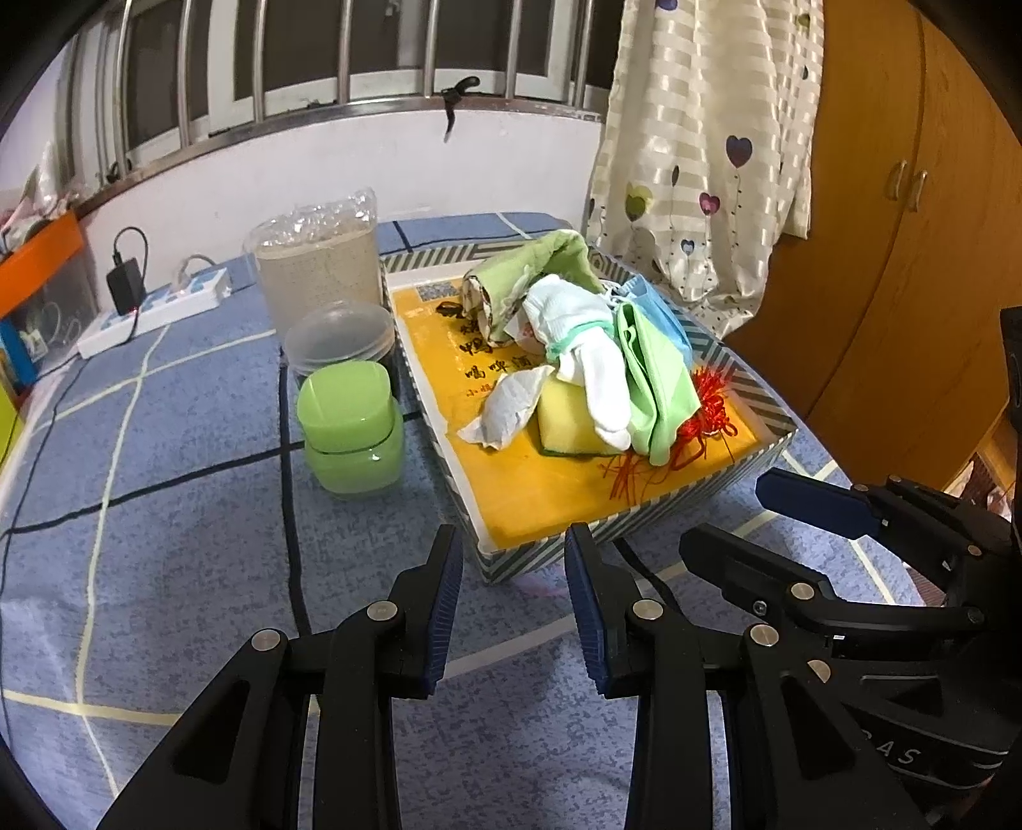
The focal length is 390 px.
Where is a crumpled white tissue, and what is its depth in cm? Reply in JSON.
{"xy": [508, 406], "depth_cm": 22.1}
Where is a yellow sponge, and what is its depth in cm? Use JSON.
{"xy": [569, 415], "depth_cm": 22.0}
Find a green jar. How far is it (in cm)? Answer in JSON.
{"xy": [352, 428], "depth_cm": 16.8}
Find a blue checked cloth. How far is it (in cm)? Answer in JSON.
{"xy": [192, 575], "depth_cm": 15.4}
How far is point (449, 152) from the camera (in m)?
0.540
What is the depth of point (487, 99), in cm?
48.7
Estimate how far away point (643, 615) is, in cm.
7.5
